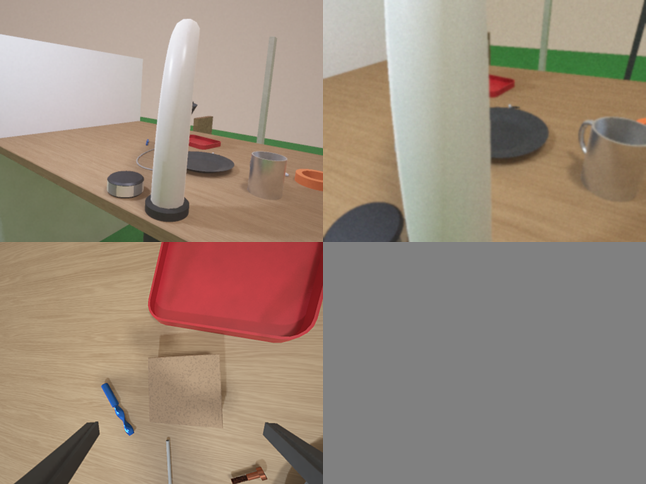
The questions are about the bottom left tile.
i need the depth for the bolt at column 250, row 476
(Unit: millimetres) 146 millimetres
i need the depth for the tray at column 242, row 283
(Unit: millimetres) 162 millimetres
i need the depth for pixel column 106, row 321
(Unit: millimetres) 225 millimetres
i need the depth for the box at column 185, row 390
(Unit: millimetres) 147 millimetres
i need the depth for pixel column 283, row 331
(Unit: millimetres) 147 millimetres
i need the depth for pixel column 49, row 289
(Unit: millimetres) 267 millimetres
